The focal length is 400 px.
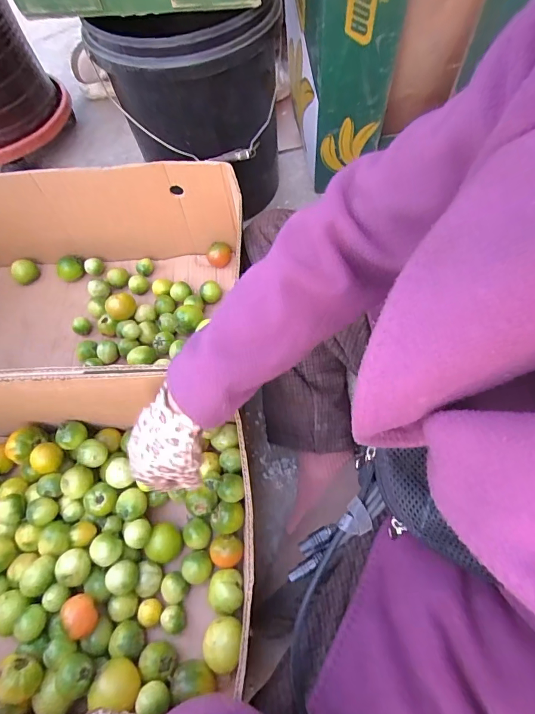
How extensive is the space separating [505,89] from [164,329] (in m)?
0.57

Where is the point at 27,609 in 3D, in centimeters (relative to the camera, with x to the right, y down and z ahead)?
(-27.9, 29.0, 49.3)

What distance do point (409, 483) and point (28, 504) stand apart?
48.6 cm

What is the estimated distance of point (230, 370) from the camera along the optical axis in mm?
335

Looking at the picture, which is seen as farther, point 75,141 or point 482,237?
point 75,141

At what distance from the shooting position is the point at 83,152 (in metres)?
1.00

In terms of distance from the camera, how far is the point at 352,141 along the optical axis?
71.7cm

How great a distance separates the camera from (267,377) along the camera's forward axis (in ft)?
1.18

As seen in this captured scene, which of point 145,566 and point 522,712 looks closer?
point 522,712

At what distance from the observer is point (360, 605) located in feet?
1.24

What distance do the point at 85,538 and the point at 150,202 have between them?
1.642 ft

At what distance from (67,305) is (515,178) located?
2.409ft

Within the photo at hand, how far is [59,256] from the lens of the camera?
0.76 metres

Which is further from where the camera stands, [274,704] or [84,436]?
[84,436]

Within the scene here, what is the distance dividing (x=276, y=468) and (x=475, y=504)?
44.5 cm

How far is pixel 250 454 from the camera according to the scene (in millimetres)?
614

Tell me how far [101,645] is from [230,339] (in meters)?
0.41

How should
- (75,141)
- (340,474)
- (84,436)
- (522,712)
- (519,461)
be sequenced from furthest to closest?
(75,141), (84,436), (340,474), (522,712), (519,461)

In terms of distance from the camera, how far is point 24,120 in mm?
910

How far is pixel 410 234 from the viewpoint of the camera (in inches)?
10.58

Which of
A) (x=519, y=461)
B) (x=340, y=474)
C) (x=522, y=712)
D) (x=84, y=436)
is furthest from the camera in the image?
(x=84, y=436)

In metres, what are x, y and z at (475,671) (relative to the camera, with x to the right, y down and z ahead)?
(0.159, 0.238, 0.327)

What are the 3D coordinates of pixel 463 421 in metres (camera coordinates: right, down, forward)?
(0.086, 0.027, 0.178)
